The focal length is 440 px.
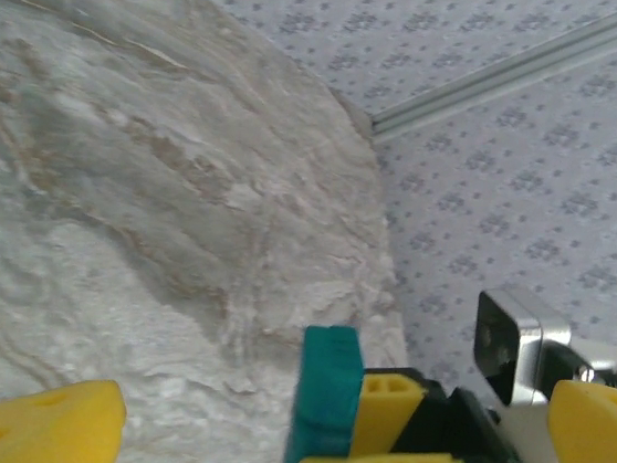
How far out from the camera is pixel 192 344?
1.224ft

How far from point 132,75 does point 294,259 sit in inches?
9.98

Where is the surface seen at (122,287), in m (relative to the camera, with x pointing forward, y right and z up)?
(0.335, -0.141, -0.043)

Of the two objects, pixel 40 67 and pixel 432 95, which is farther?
pixel 432 95

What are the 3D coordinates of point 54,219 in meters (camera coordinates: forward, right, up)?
(0.308, -0.176, 0.008)

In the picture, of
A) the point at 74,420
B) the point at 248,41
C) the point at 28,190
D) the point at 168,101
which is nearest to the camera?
the point at 74,420

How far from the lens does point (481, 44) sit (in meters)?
0.672

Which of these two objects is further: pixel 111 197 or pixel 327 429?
pixel 111 197

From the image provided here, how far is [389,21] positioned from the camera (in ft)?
1.977

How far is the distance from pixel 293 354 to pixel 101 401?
40.2 cm

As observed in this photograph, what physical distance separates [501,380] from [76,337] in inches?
10.58

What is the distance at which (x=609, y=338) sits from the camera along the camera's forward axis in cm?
59.0

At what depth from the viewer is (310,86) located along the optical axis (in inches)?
25.56

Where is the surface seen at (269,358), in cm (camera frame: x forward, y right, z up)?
(44.2, -4.0, -13.0)

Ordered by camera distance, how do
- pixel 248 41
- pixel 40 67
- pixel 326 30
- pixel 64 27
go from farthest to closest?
1. pixel 326 30
2. pixel 248 41
3. pixel 64 27
4. pixel 40 67

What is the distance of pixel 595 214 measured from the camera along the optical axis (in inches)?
24.61

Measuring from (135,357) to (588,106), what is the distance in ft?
2.336

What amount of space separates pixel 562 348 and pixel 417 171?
676 mm

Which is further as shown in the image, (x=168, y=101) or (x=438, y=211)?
(x=438, y=211)

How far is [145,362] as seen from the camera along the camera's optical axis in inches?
13.17

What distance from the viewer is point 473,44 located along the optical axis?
0.670m

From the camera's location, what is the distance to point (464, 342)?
712mm

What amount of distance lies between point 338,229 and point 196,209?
0.253m
